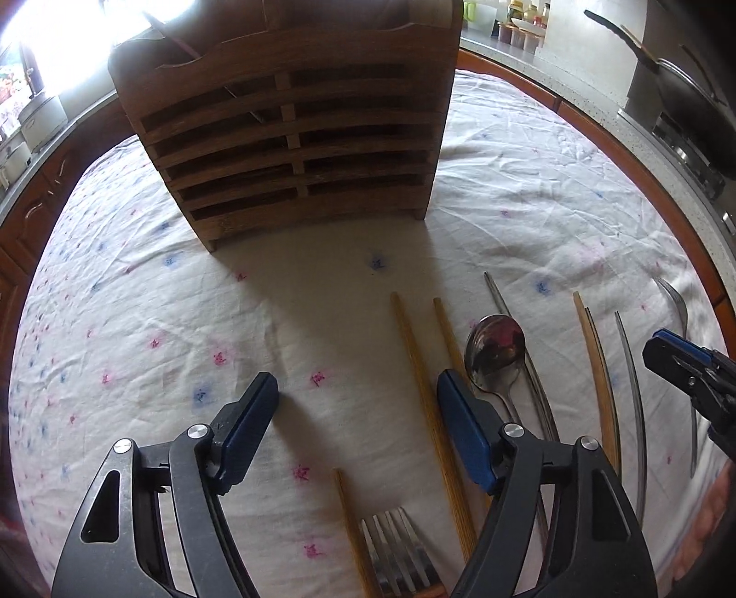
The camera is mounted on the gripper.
- the surface at [378, 433] depth: 4.2 inches
- farther from lens, the flowered cloth seen at [138, 322] or the spoon seen at [495, 347]: The flowered cloth
- the surface at [140, 243] camera distance: 6.6 inches
- the wooden chopstick seen at [426, 396] depth from viewpoint: 4.5 inches
- estimated depth of the slatted wooden holder seen at [295, 138]: 4.3 inches
- point-to-point distance the wooden chopstick seen at [426, 396]–the spoon seen at [495, 347]: 1.4 inches
- measured depth of the surface at [465, 493]: 3.6 inches
